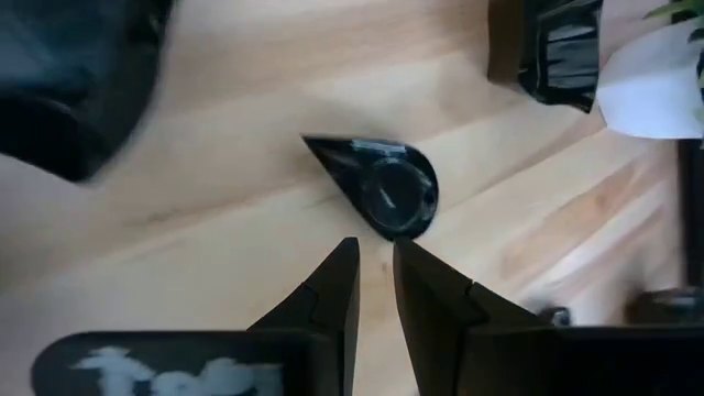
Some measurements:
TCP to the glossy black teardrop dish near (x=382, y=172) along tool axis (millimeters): 77
